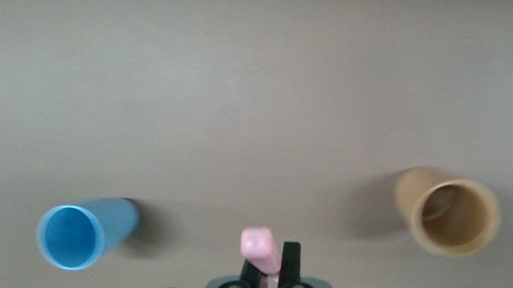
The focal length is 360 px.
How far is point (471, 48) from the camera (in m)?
0.479
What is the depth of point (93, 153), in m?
0.532
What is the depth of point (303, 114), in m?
0.502
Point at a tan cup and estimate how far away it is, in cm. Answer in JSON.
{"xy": [450, 211], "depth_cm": 47.0}
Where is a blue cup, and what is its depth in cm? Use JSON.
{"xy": [77, 233], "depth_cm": 48.1}
